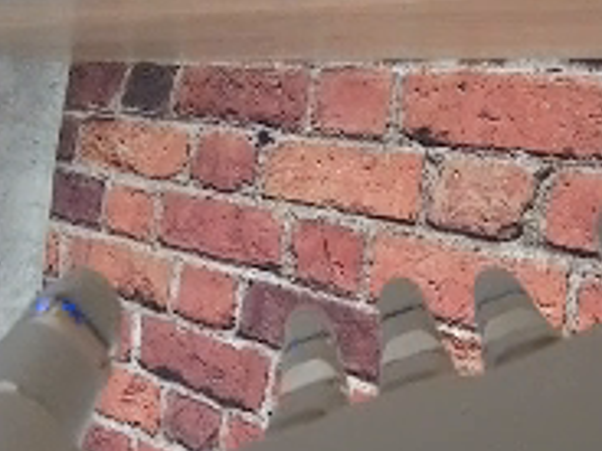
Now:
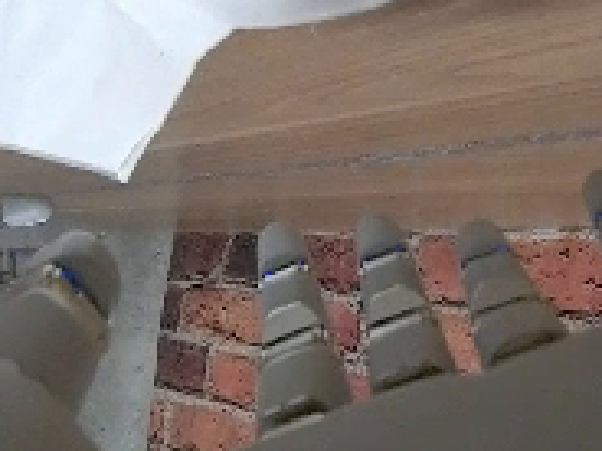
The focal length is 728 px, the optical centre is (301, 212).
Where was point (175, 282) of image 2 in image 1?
[71, 112]
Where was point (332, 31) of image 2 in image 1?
out of view
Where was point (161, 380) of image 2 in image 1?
[57, 214]
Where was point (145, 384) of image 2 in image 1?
[40, 218]
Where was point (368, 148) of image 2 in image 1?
out of view
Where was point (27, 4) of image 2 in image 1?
out of view
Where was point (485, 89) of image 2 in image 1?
out of view
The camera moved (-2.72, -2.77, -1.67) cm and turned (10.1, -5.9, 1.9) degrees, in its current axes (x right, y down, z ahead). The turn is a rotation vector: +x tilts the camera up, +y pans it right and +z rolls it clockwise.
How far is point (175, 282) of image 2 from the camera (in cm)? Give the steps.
Same point in image 1: (71, 112)
Lens distortion: small, but non-square pixels can throw off triangulation
Depth ≈ 101.1 cm
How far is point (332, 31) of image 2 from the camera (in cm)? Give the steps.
Same point in image 1: out of view, so can't triangulate
Depth ≈ 26.5 cm
